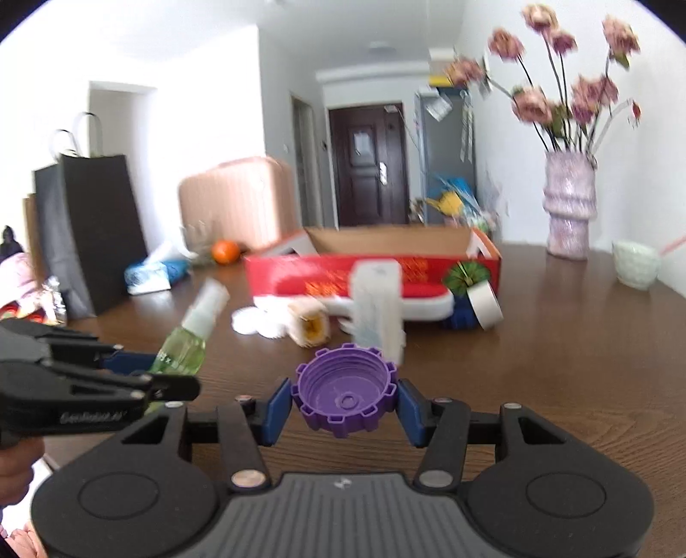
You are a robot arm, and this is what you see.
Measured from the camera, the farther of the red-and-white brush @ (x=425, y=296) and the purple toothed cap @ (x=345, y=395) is the red-and-white brush.
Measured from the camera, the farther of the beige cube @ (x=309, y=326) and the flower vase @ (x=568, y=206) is the flower vase.
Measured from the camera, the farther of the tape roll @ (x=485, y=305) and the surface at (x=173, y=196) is the surface at (x=173, y=196).
